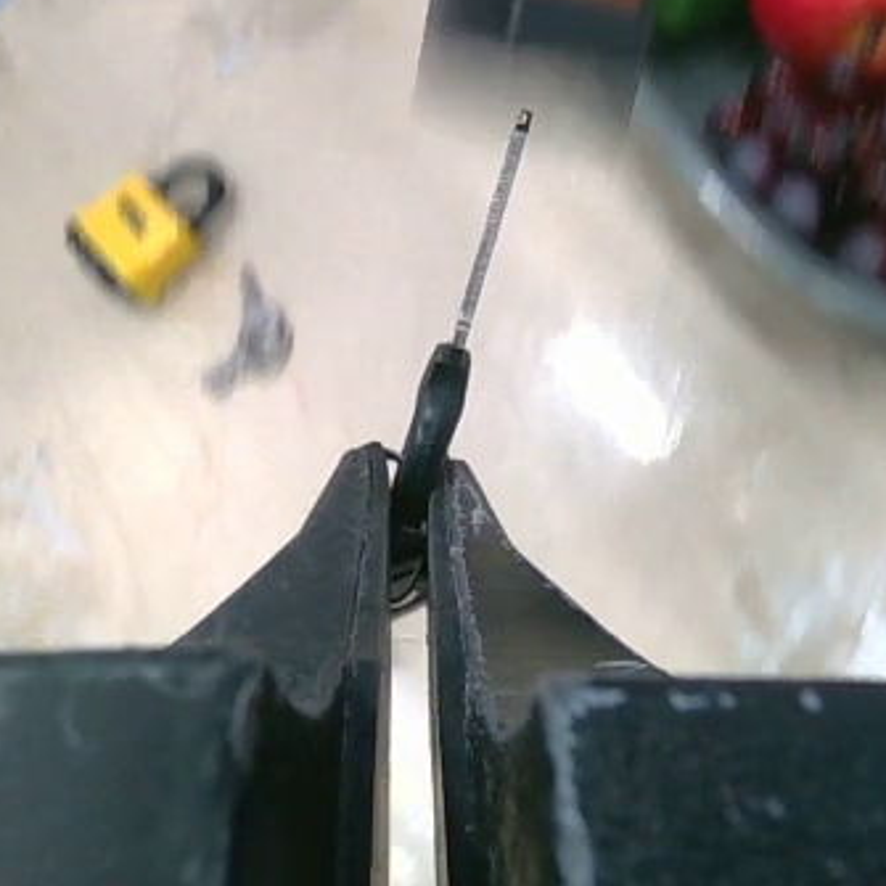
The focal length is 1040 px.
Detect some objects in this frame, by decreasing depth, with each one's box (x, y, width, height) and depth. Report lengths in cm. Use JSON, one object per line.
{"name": "yellow padlock", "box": [66, 159, 164, 148], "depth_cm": 43.3}
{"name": "small metal key", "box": [204, 264, 90, 135], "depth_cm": 42.2}
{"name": "dark red grape", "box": [725, 138, 53, 58], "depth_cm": 32.9}
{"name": "dark red grape", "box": [767, 172, 58, 69], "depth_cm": 32.0}

